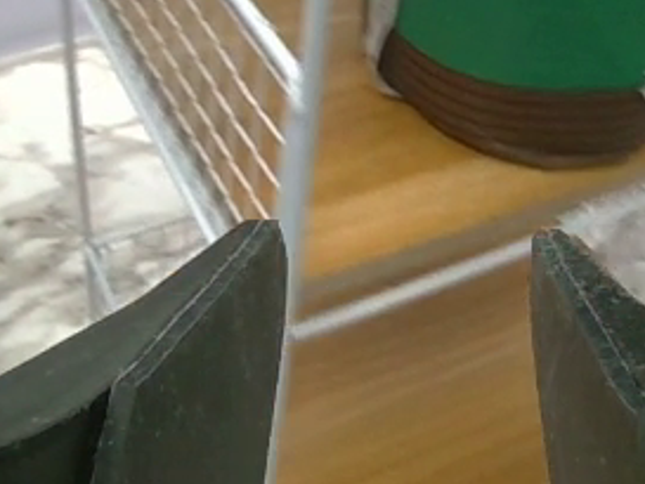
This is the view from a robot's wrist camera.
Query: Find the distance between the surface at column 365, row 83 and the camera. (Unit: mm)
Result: 286 mm
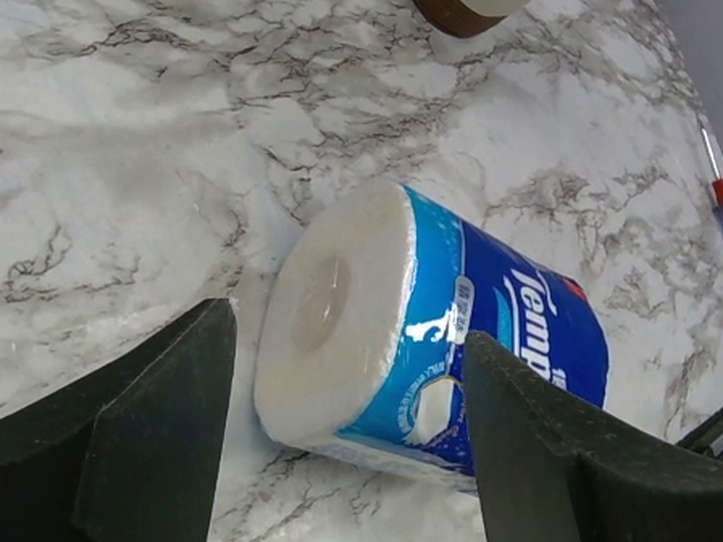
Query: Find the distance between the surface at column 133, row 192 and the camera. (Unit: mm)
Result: 269 mm
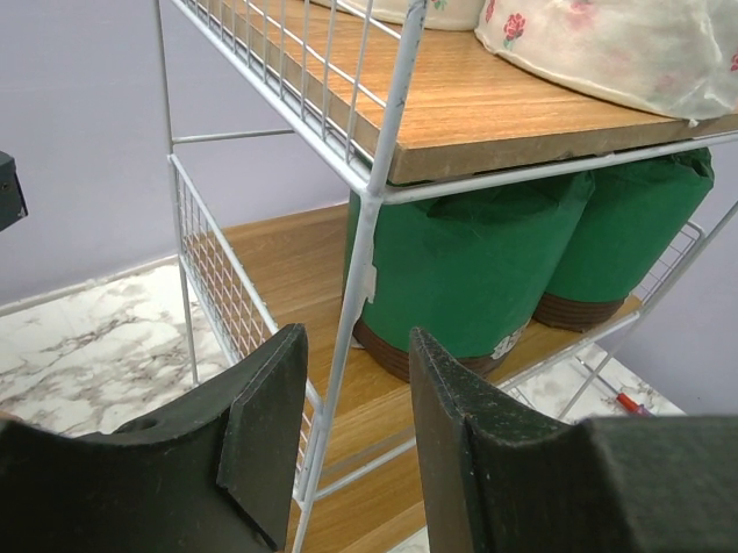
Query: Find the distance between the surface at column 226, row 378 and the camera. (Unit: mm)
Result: 100 mm
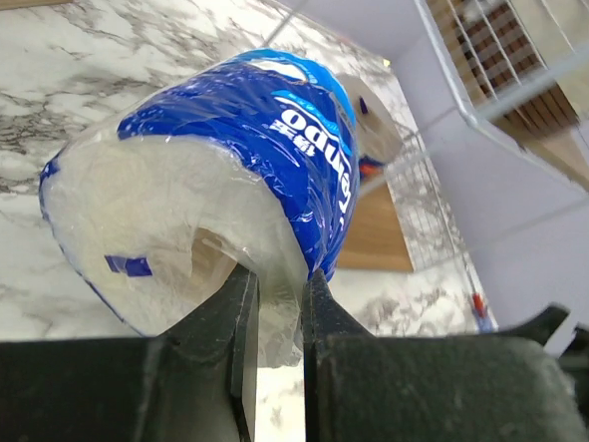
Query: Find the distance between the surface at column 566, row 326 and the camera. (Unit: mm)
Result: 642 mm
